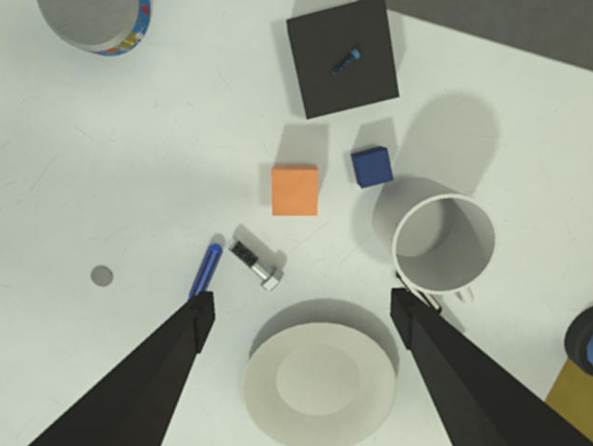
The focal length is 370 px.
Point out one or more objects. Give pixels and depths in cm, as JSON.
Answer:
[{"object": "bolt", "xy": [347, 60], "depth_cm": 30.1}, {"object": "box", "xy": [333, 46], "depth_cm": 30.3}, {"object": "mug", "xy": [435, 236], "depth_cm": 39.2}, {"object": "cube", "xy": [372, 167], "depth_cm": 34.6}, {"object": "block", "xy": [295, 189], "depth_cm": 34.0}, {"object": "plate", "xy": [319, 387], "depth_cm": 44.4}]

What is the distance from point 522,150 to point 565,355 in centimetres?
25.4

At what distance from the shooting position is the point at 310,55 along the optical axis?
0.999ft

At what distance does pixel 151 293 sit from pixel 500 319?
15.68 inches

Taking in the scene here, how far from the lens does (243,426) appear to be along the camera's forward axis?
0.465 metres

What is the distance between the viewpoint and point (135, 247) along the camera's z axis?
0.400m

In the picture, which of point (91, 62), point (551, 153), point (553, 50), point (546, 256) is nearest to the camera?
point (91, 62)

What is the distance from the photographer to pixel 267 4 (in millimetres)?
337

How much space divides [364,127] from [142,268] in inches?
11.02

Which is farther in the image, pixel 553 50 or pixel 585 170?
pixel 553 50

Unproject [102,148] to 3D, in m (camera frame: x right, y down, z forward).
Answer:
(-0.195, -0.075, 0.372)

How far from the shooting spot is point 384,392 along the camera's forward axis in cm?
43.1

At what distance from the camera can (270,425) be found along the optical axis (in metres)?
0.443

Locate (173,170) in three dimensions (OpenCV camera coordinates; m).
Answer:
(-0.125, -0.054, 0.378)

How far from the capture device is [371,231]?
0.395 m

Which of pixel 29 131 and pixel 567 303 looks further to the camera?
pixel 567 303

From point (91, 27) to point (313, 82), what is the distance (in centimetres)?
19.1

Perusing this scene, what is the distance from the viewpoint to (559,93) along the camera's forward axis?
1.172 ft
